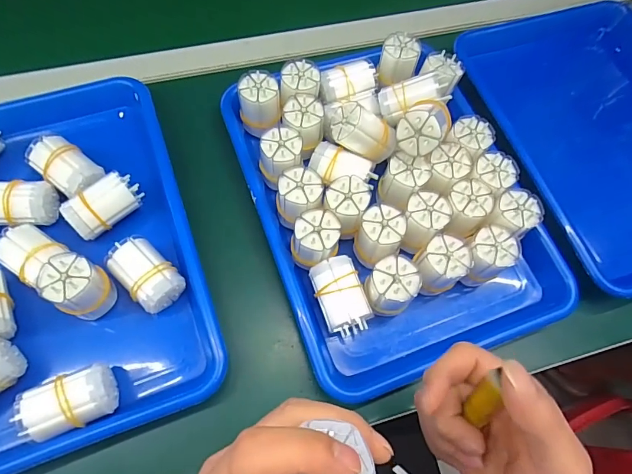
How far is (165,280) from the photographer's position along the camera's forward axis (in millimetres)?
339

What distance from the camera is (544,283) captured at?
390 mm

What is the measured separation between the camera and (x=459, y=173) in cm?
37.3

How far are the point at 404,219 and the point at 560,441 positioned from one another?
19.3 centimetres

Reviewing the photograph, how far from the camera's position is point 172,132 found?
441 millimetres

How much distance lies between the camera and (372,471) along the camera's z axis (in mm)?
180

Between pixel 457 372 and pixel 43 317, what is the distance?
0.34m

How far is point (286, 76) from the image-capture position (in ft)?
1.32

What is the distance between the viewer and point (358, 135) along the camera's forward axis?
37.5cm

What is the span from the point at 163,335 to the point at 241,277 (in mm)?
84

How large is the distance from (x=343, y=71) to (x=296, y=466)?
0.38 m

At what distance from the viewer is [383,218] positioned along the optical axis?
34.9 cm

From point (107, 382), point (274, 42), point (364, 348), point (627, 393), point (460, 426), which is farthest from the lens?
point (627, 393)

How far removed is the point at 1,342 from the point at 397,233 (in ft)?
1.07

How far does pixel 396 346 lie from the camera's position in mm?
370

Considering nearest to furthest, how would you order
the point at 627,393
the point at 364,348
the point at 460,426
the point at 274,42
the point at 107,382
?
the point at 460,426 < the point at 107,382 < the point at 364,348 < the point at 274,42 < the point at 627,393

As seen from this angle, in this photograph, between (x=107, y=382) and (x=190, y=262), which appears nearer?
(x=107, y=382)

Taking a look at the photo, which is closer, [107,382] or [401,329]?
[107,382]

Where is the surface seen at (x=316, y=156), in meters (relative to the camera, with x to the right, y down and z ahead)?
(0.000, -0.075, 0.391)

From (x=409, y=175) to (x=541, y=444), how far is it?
22.7cm

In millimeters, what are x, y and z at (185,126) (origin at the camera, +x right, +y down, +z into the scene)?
(-139, -117, 443)

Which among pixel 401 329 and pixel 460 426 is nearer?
pixel 460 426

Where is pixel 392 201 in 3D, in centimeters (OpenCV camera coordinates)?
(7.1, -3.3, 38.9)
